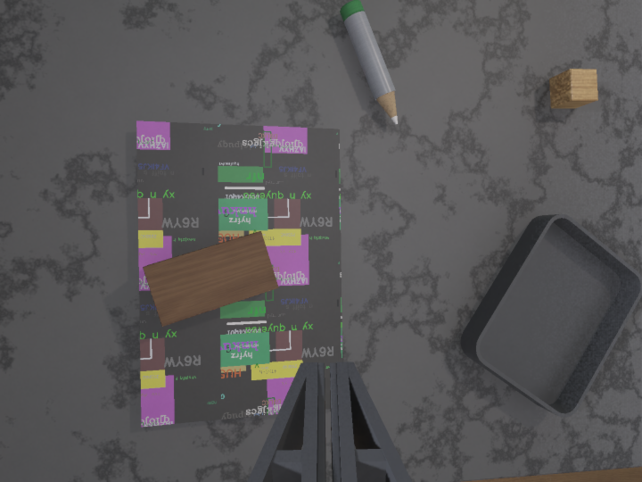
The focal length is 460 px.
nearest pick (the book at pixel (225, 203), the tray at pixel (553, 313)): the book
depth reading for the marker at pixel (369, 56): 31.4 centimeters
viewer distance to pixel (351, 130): 32.6 centimeters
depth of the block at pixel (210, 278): 27.1 centimeters
